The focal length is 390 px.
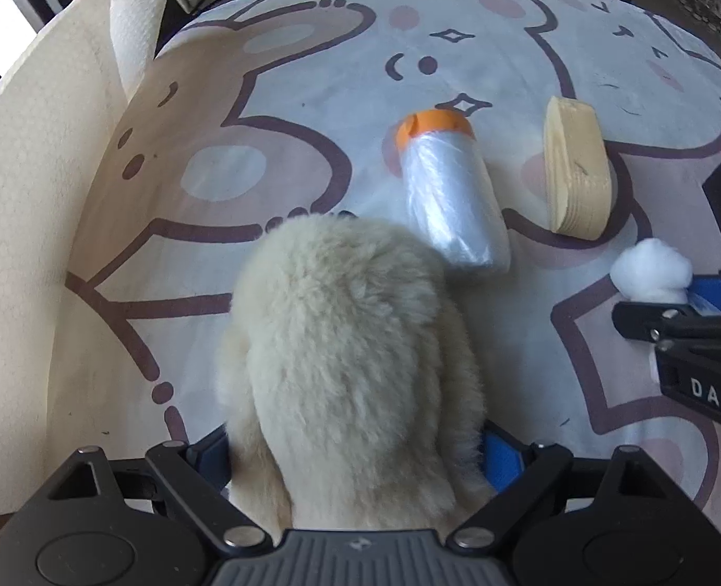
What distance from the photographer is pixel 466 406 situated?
12.1 centimetres

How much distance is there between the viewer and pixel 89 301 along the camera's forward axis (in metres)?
0.23

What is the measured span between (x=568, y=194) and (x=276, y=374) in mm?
152

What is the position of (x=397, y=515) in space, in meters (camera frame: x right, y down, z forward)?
(0.011, 0.065, 0.101)

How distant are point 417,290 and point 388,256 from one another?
0.01 meters

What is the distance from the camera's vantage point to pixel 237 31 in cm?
31.4

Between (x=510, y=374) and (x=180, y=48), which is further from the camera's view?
(x=180, y=48)

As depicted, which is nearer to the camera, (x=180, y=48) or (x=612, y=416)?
(x=612, y=416)

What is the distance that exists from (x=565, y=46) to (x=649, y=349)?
274mm

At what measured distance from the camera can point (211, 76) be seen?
0.950 feet

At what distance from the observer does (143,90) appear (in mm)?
309

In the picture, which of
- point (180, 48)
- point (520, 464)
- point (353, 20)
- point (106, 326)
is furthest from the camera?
point (180, 48)

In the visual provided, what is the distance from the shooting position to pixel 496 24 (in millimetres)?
278

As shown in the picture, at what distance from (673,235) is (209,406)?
29.5 centimetres

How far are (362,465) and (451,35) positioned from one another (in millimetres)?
329

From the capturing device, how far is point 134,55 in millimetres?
289

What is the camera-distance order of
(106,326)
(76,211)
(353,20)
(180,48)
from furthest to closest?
(180,48) > (353,20) > (76,211) > (106,326)

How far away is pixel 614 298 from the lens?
0.18 m

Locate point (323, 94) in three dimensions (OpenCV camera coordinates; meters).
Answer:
(-0.026, -0.144, 0.255)

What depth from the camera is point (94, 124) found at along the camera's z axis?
9.78 inches

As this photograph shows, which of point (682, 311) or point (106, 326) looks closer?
point (682, 311)

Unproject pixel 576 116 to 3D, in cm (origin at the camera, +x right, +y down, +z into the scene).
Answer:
(11.7, -10.0, 17.5)

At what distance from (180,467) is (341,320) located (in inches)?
2.33
